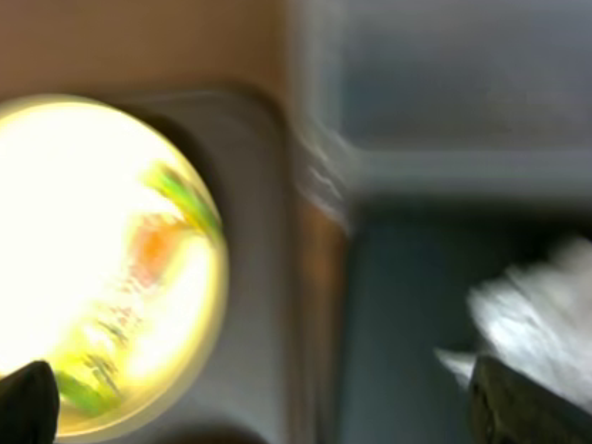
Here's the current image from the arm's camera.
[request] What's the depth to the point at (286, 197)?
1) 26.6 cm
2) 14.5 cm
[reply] 1
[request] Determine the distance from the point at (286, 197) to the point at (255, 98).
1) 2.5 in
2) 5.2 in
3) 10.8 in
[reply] 1
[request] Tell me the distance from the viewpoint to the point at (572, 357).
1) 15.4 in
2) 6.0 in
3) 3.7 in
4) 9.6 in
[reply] 4
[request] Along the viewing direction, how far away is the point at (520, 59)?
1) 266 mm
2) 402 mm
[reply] 1
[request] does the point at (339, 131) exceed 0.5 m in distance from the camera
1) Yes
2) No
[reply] 2
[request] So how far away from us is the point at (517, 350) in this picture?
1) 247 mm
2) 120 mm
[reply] 1
